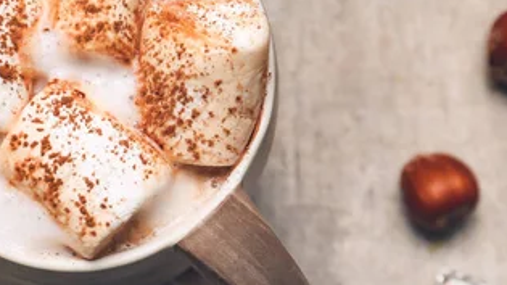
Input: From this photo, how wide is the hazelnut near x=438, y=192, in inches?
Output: roughly 0.8 in
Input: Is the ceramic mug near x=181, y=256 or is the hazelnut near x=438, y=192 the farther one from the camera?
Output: the hazelnut
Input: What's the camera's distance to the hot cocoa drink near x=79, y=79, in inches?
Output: roughly 15.1 in
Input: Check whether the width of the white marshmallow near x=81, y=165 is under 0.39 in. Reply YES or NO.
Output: NO
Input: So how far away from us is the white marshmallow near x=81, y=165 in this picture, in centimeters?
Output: roughly 37.1 cm
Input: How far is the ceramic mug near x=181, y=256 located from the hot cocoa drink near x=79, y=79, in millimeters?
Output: roughly 46 mm
